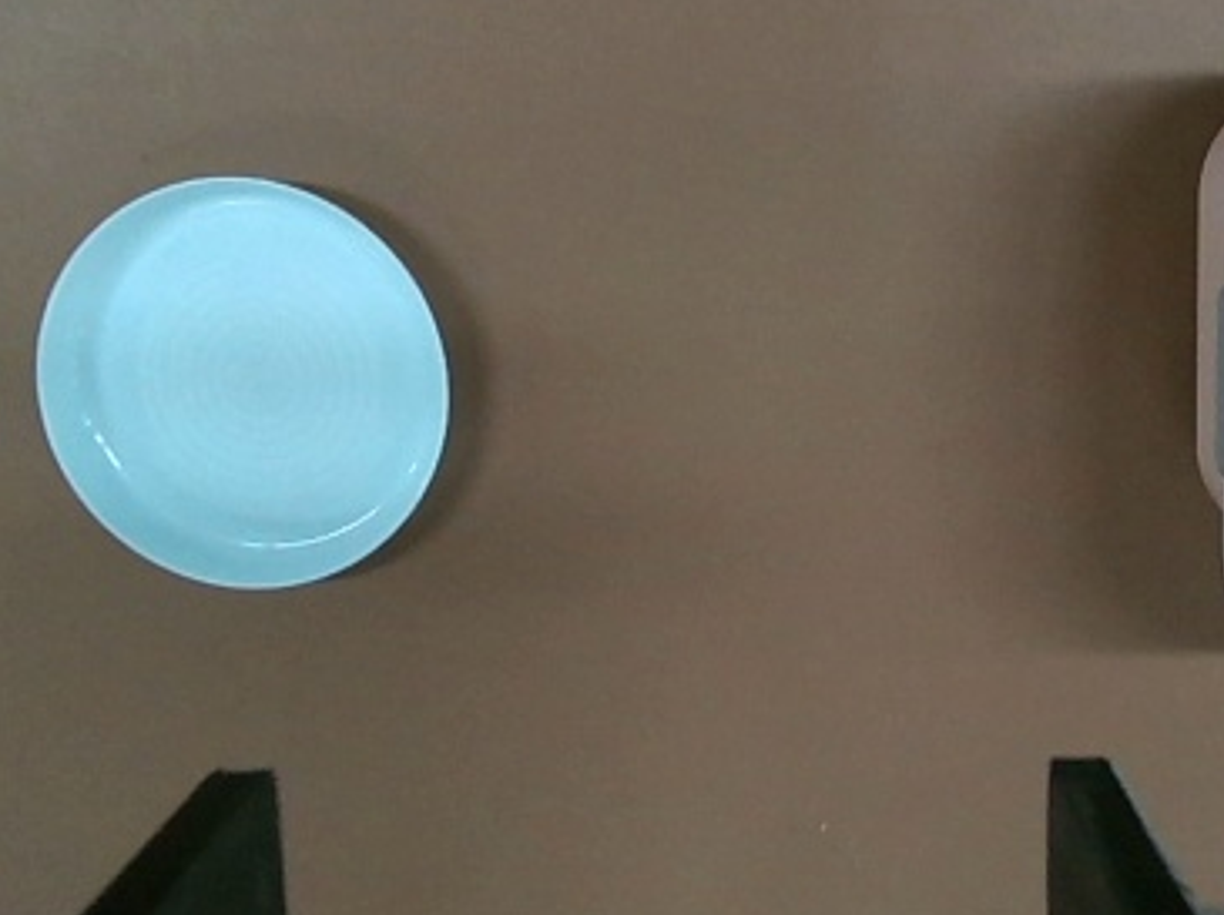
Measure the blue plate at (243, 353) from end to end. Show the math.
Real size ≈ 18.5 cm
Endpoints: (243, 179), (243, 588)
Size in the image = 588 - 179 = 409 px
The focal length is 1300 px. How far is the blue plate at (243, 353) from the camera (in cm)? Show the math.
Depth = focal length * real size / size in the image = 1300 * 18.5 / 409 = 58.8 cm
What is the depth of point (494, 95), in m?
0.564
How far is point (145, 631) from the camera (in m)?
0.610
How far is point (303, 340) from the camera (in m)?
0.581
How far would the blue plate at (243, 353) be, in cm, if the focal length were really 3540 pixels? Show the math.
Depth = focal length * real size / size in the image = 3540 * 18.5 / 409 = 160.1 cm
